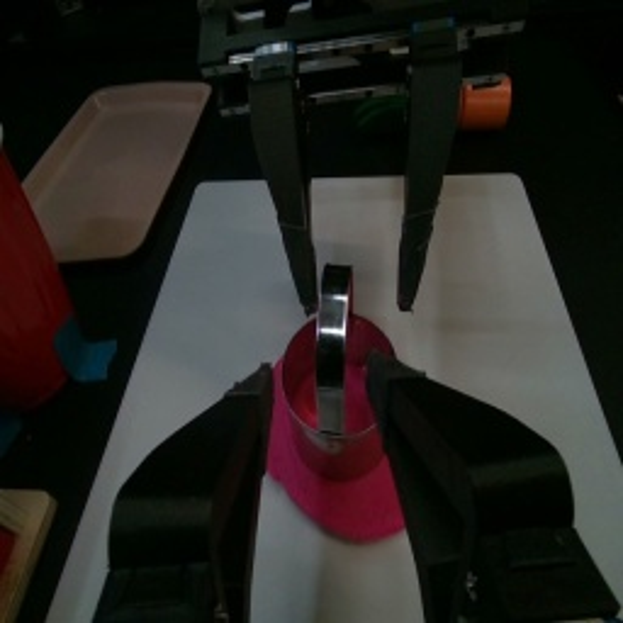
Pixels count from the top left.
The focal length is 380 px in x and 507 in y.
### Distance of the white cutting board @ (487, 317) from the lens?
1) 0.056 meters
2) 0.477 meters
3) 0.115 meters
4) 0.234 meters
4

### distance camera the surface at (422, 169)
1) 0.076 meters
2) 0.165 meters
2

### Does the camera see the surface at (412, 332) at a greater distance than the surface at (380, 468)?
1) Yes
2) No
1

